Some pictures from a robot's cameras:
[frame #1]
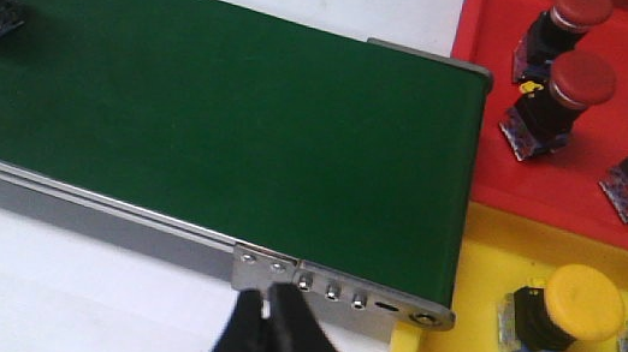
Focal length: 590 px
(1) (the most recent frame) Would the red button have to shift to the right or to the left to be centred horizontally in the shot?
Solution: Left
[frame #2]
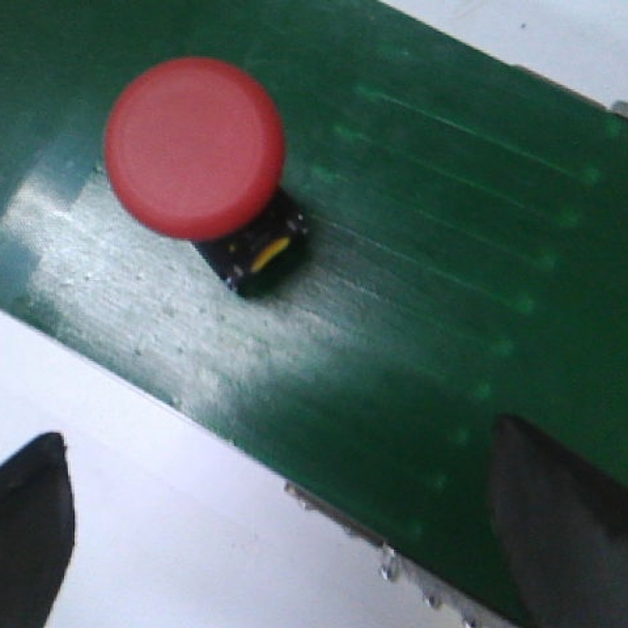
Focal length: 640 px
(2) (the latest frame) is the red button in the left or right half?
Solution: Left
